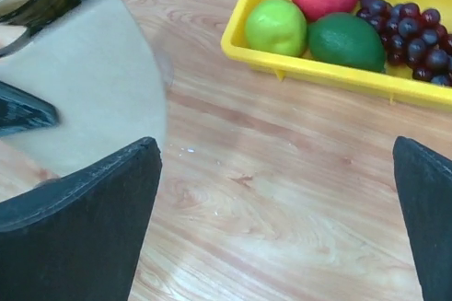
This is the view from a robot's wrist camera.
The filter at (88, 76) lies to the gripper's left.
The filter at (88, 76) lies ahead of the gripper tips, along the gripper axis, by 0.054 m.
